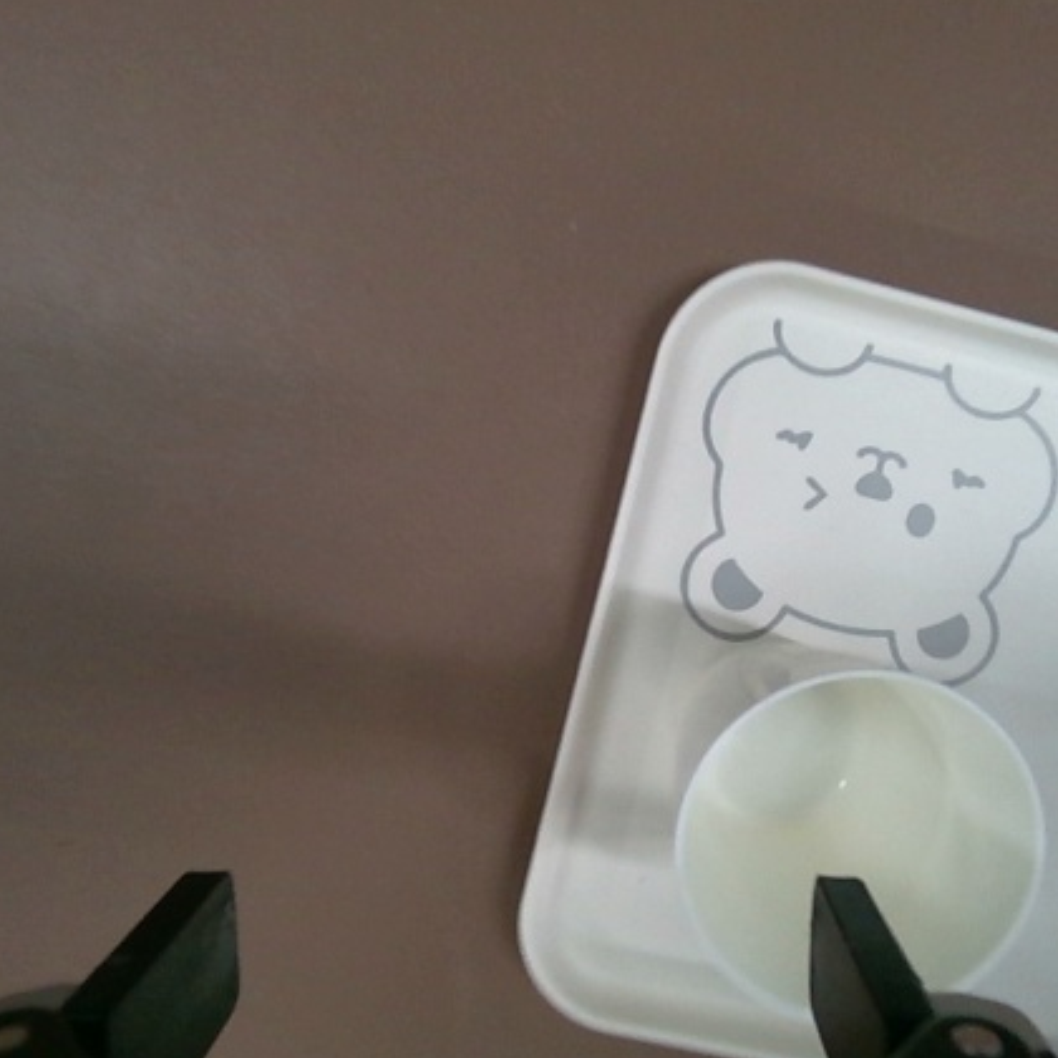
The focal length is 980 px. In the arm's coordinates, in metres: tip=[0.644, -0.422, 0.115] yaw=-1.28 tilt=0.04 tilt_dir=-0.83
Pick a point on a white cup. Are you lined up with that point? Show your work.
White cup: pixel (875, 777)
Where the gripper would land: (534, 748)
Gap right in the image ~ 0.097 m
Gap up in the image ~ -0.009 m
Image right, in the arm's axes = (cos(yaw), sin(yaw)) = (cos(-1.28), sin(-1.28)) = (0.287, -0.958)
Image up, in the arm's axes = (-sin(yaw), cos(yaw)) = (0.958, 0.287)
Move = gap right * image right + gap up * image up = 0.097 * (0.287, -0.958) + (-0.009) * (0.958, 0.287) = (0.019, -0.096) m
Goal = tip + move = (0.644, -0.422) + (0.019, -0.096) = (0.663, -0.518) m
Distance to move = sqrt(0.019**2 + (-0.096)**2) = 0.098 m
Lined up (within 0.02 m)? 0.098 >= 0.02, so no
